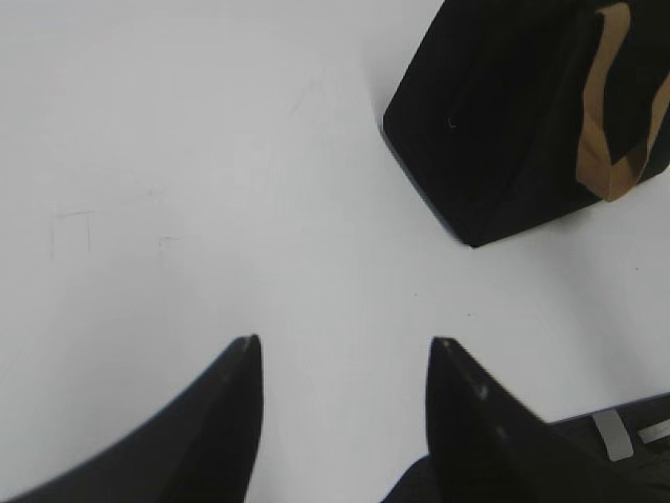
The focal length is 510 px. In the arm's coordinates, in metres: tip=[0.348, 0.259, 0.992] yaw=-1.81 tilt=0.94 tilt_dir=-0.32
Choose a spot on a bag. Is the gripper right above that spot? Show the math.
Bag: at (525, 117)
Spot straight below the gripper: (299, 494)
Offset right in the picture ≈ 0.117 m
Offset up in the picture ≈ 0.191 m
Picture right, in the arm's axes = (cos(yaw), sin(yaw)) = (cos(-1.81), sin(-1.81)) = (-0.237, -0.972)
Picture up, in the arm's axes = (-sin(yaw), cos(yaw)) = (0.972, -0.237)
Move = offset right × picture right + offset up × picture up = 0.117 × (-0.237, -0.972) + 0.191 × (0.972, -0.237) = (0.158, -0.159) m
Goal = tip + move = (0.348, 0.259) + (0.158, -0.159) = (0.506, 0.100) m
Distance to move = √(0.158² + (-0.159)²) = 0.224 m
Lined up (within 0.02 m)? 0.224 ≥ 0.02, so no
